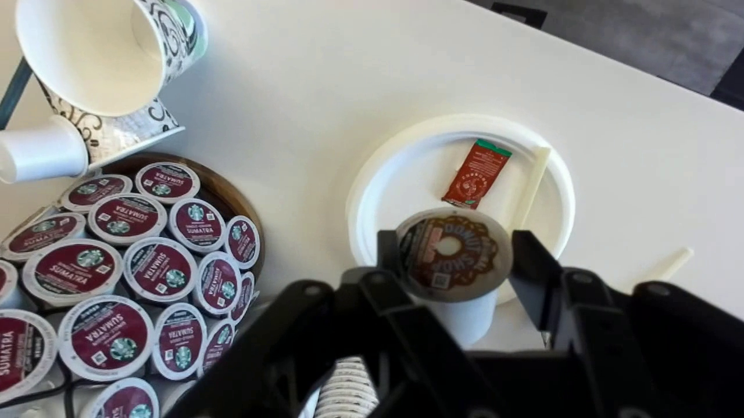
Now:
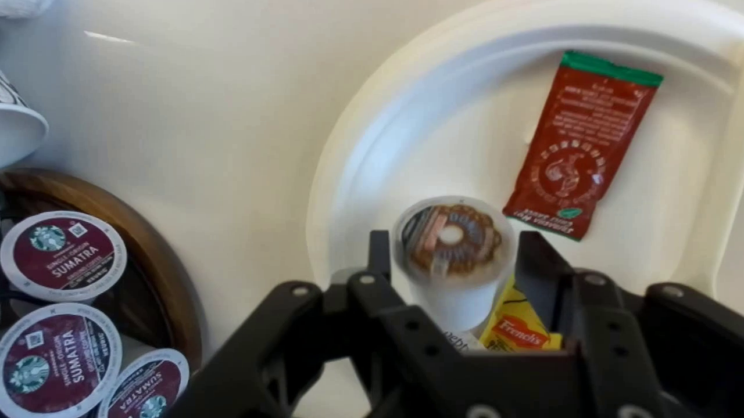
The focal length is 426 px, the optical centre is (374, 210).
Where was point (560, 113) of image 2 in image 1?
[471, 161]
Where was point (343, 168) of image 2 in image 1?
[371, 176]
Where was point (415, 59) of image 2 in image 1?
[414, 133]
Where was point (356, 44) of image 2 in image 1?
[383, 117]
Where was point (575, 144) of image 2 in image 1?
[476, 174]
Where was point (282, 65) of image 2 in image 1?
[342, 120]
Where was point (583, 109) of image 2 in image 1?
[481, 161]
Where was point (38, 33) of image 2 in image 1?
[185, 78]
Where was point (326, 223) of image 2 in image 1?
[358, 201]
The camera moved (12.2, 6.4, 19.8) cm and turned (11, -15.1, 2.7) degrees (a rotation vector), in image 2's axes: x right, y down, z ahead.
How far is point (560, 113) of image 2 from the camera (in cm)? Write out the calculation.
Same point in image 1: (471, 161)
Lens distortion: small
Corrected for the turn = (471, 161) rotated by (-11, 15.1, -2.7) degrees = (598, 235)
Shift in y = 235 - 113 = 122 px
Pixels from centre = 235 - 210 = 25 px
Depth = (focal length * move down - pixels from centre * move ahead) / shift = (426 * 6.4 - 25 * 19.8) / 122 = (2726.4 - 495) / 122 = 2231.4 / 122 = 18.3 cm
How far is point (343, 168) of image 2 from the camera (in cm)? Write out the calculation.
Same point in image 1: (371, 176)
Lens distortion: small
Corrected for the turn = (371, 176) rotated by (-11, 15.1, -2.7) degrees = (487, 256)
Shift in x = 487 - 343 = 144 px
Pixels from centre = 487 - 374 = 113 px
Depth = (focal length * move right - pixels from centre * move ahead) / shift = (426 * 12.2 - 113 * 19.8) / 144 = (5197.2 - 2237.4) / 144 = 2959.8 / 144 = 20.6 cm
